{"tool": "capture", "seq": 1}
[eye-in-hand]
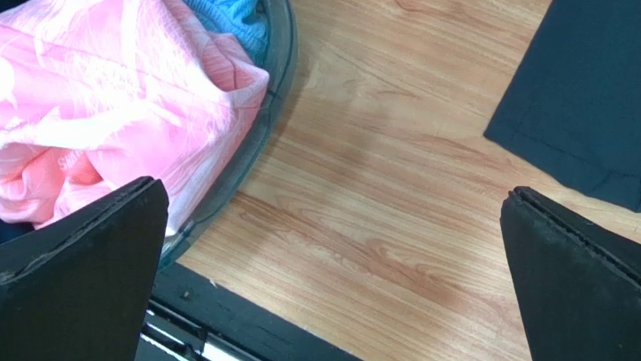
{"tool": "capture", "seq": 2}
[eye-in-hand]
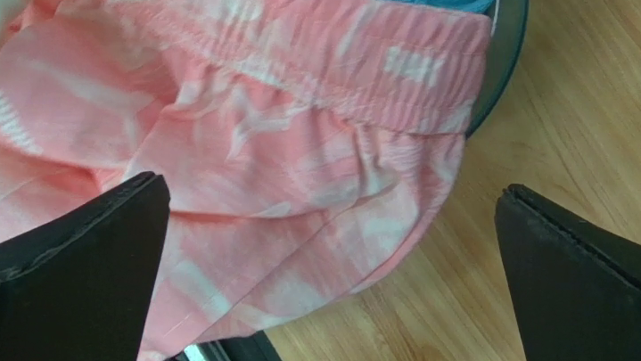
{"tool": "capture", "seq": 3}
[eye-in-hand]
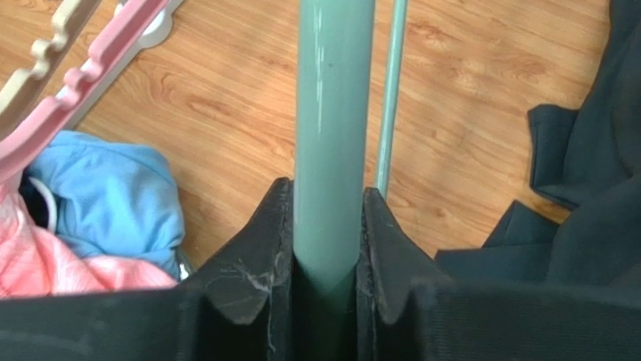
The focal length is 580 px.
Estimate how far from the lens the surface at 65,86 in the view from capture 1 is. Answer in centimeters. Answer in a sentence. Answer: From where the picture was taken, the surface at 65,86 in the view from capture 1 is about 30.7 centimetres away.
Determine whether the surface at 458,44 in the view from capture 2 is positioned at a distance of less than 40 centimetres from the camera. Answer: Yes
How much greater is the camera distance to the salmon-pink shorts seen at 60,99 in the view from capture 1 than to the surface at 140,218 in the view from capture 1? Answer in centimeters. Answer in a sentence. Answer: Depth-wise, the salmon-pink shorts seen at 60,99 in the view from capture 1 exceeds the surface at 140,218 in the view from capture 1 by 17.4 centimetres.
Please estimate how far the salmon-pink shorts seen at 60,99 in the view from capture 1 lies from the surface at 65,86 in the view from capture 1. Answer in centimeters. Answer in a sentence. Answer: Going straight from the salmon-pink shorts seen at 60,99 in the view from capture 1 to the surface at 65,86 in the view from capture 1 covers 0.8 centimetres.
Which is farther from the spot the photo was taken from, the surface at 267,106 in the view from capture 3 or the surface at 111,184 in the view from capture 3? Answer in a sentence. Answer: Of the surface at 267,106 in the view from capture 3 and the surface at 111,184 in the view from capture 3, the more remote from the camera is the surface at 267,106 in the view from capture 3.
